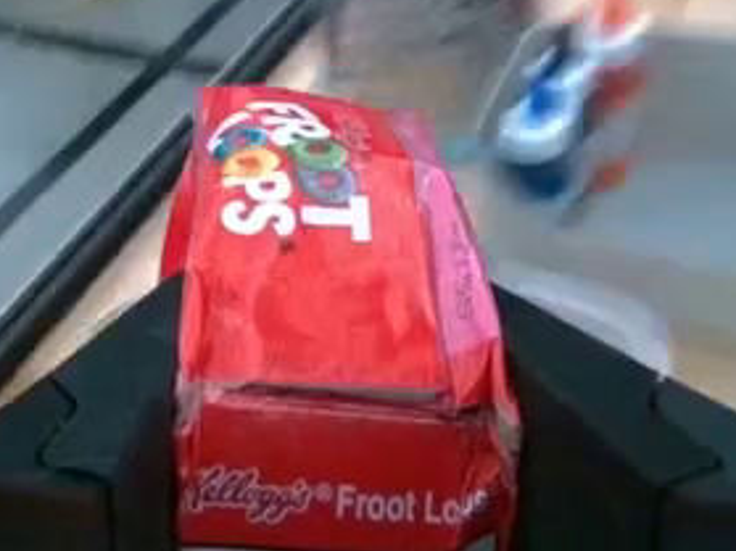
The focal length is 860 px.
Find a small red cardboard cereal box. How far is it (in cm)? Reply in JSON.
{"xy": [346, 420], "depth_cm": 7.8}
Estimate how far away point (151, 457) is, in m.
0.072
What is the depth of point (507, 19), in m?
0.471
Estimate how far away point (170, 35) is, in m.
2.405
